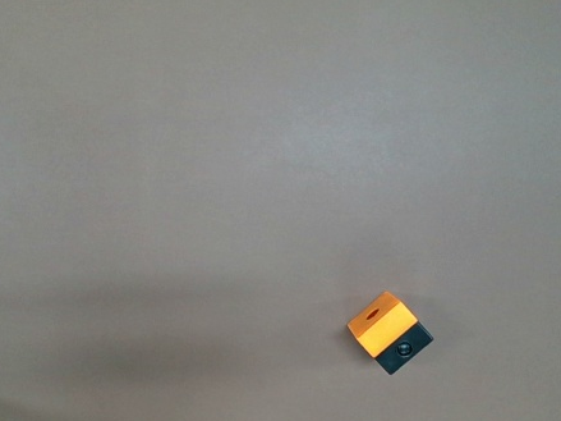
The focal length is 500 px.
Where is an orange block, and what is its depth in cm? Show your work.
Location: (385, 319)
Edges: (359, 342), (402, 305)
Size in pixels = √((402 − 359)² + (342 − 305)²) = 57 px
Physical size ≈ 7.1 cm
Distance = focal length × physical size / size in pixels = 500 × 7.1 / 57 = 62.3 cm
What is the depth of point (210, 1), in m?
0.629
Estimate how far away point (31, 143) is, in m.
0.668
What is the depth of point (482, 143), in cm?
64.0
